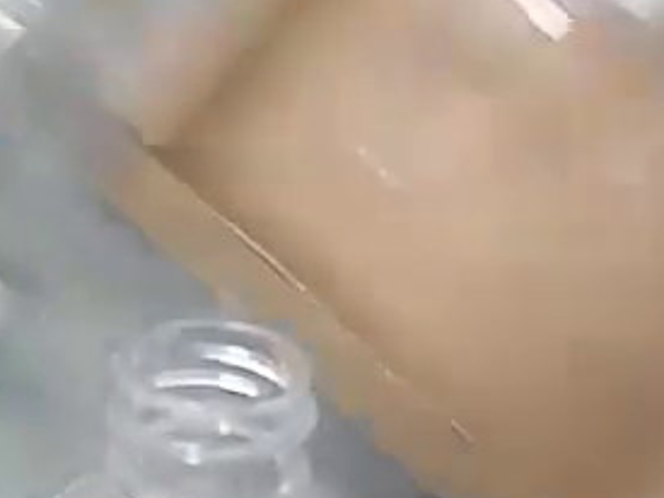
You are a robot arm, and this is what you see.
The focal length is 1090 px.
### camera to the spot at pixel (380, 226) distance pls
31.0 cm

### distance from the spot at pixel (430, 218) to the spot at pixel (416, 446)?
6.6 cm

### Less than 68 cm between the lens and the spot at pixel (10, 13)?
yes

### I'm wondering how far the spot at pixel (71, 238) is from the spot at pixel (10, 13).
5.9 cm

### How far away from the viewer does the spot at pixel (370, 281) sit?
30.5 cm

